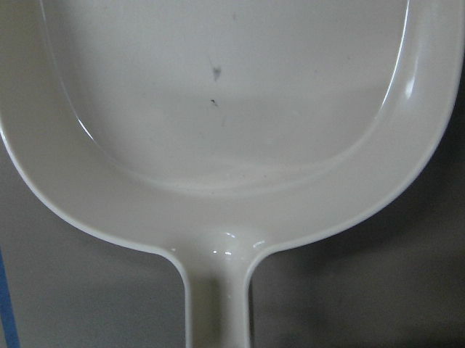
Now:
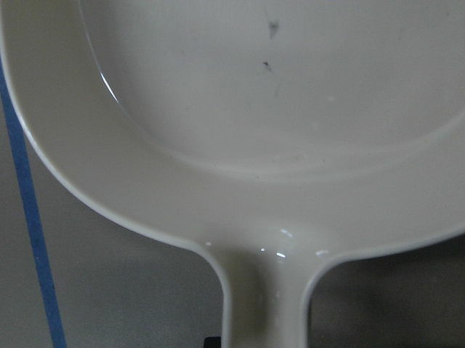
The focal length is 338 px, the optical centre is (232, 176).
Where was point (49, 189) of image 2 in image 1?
[6, 206]
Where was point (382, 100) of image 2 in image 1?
[283, 132]
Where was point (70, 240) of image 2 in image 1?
[24, 251]
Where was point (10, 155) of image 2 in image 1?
out of view
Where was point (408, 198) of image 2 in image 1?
[298, 208]
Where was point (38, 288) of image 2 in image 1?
out of view
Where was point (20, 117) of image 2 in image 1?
out of view
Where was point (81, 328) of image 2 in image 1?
[35, 332]
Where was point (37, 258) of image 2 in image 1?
out of view
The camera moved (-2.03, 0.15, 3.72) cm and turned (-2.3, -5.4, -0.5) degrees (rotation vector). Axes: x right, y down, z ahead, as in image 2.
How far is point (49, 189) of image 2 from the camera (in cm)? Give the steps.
Match in image 1: (6, 206)
Lens distortion: small
Corrected for the turn = (6, 206) rotated by (2.3, 5.4, 0.5) degrees = (50, 189)
Parallax in x = 50 - 49 = 1 px, too small to triangulate
Estimated depth ~ 19.4 cm
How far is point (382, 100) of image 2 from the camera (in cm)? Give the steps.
Match in image 1: (283, 132)
Lens distortion: small
Corrected for the turn = (283, 132) rotated by (2.3, 5.4, 0.5) degrees = (317, 118)
Parallax in x = 317 - 382 = -65 px
Pixels from centre = 317 - 232 = 85 px
Depth = (focal length * move right - pixels from centre * move ahead) / parallax = (338 * (-2.03) - 85 * 3.72) / (-65) = (-686.14 - 316.2) / (-65) = -1002.34 / (-65) = 15.4 cm
